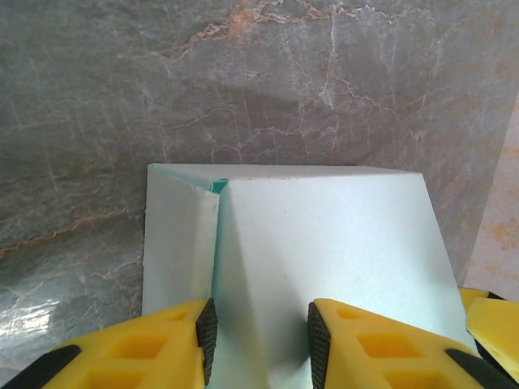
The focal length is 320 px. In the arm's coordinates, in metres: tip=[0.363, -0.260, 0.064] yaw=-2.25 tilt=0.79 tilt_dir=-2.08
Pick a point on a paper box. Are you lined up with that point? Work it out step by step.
Paper box: pixel (289, 235)
Where the gripper would land if lowered vertically: (259, 313)
Offset right in the image: about 0.015 m
Offset up in the image: about 0.020 m
Image right, in the arm's axes = (cos(yaw), sin(yaw)) = (cos(-2.25), sin(-2.25)) = (-0.628, -0.778)
Image up, in the arm's axes = (-sin(yaw), cos(yaw)) = (0.778, -0.628)
Move = offset right * image right + offset up * image up = 0.015 * (-0.628, -0.778) + 0.020 * (0.778, -0.628) = (0.006, -0.024) m
Target = tip + move = (0.363, -0.260) + (0.006, -0.024) = (0.369, -0.284) m
Length of the move = sqrt(0.006^2 + (-0.024)^2) = 0.025 m
Lined up (within 0.02 m)? 0.025 >= 0.02, so no
